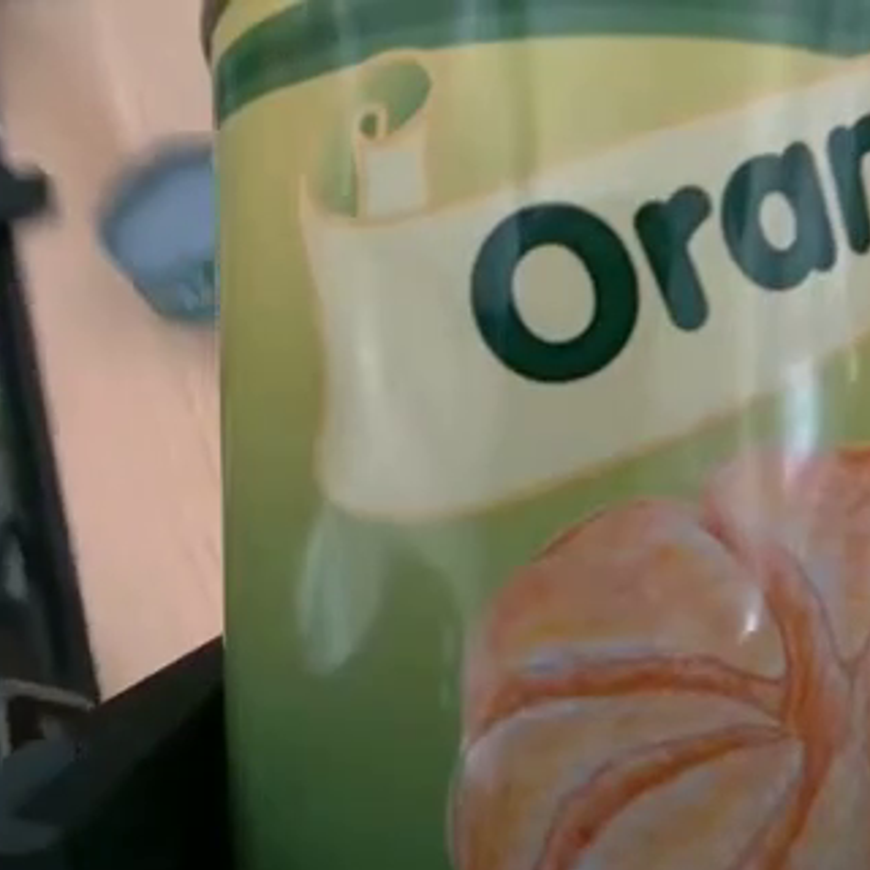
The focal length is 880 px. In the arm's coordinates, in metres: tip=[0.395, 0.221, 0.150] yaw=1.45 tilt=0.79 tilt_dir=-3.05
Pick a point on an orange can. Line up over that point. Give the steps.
Orange can: pixel (594, 490)
Spot straight below the gripper: (560, 645)
Gap right in the picture ~ 0.008 m
Gap up in the picture ~ -0.003 m
Picture right, in the arm's axes = (cos(yaw), sin(yaw)) = (cos(1.45), sin(1.45)) = (0.121, 0.993)
Picture up, in the arm's axes = (-sin(yaw), cos(yaw)) = (-0.993, 0.121)
Move = gap right * picture right + gap up * picture up = 0.008 * (0.121, 0.993) + (-0.003) * (-0.993, 0.121) = (0.004, 0.008) m
New position = tip + move = (0.395, 0.221) + (0.004, 0.008) = (0.399, 0.229) m
Distance to move = sqrt(0.004**2 + 0.008**2) = 0.009 m
Lined up before moving (within 0.02 m)? 0.009 < 0.02, so yes
